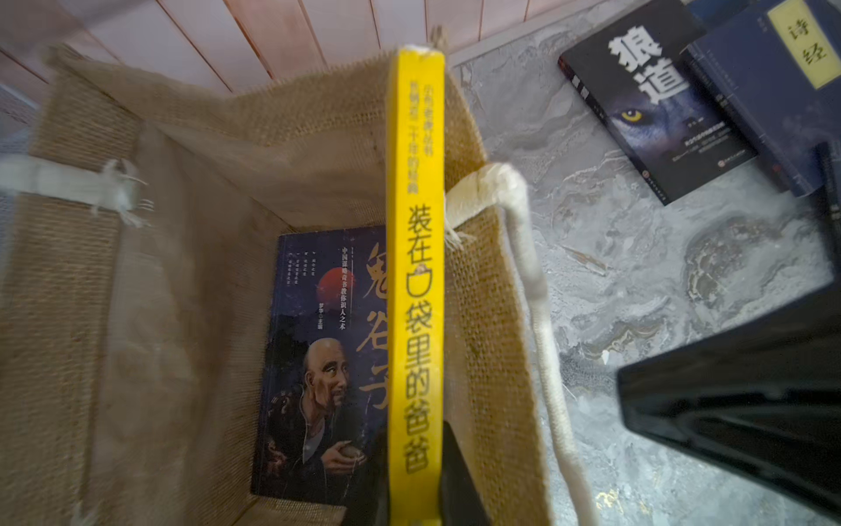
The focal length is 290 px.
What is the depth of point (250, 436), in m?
0.238
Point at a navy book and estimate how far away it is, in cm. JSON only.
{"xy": [325, 371], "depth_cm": 24.9}
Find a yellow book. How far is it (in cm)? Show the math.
Location: (416, 90)
Opposite edges: (387, 286), (444, 286)
Span in pixels = 444 − 387 = 57 px
Actual span ≈ 1.2 cm
Depth = focal length × actual span ÷ span in pixels = 290 × 1.2 ÷ 57 = 6.1 cm
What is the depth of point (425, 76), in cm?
6.2
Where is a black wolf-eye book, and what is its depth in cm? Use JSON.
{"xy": [664, 119], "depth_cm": 32.3}
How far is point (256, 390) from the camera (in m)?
0.248
